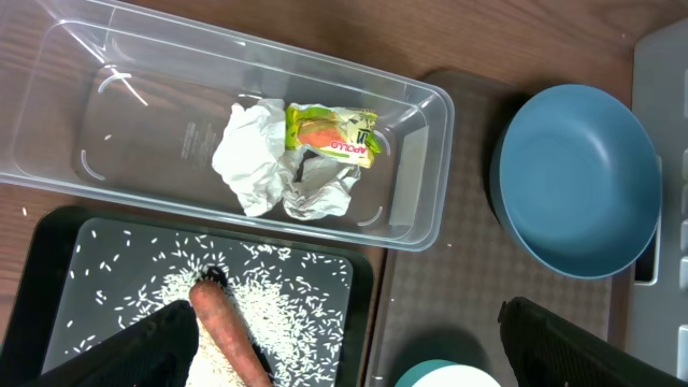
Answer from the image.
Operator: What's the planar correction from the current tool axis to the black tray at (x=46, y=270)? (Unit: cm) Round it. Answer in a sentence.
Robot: In the end effector's frame, pointing the fingers straight at the black tray at (x=46, y=270) calls for a shift of 25 centimeters left and 11 centimeters down.
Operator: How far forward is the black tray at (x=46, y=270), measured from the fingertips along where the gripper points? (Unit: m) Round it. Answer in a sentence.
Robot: The approach-axis offset between the TCP and the black tray at (x=46, y=270) is 0.16 meters.
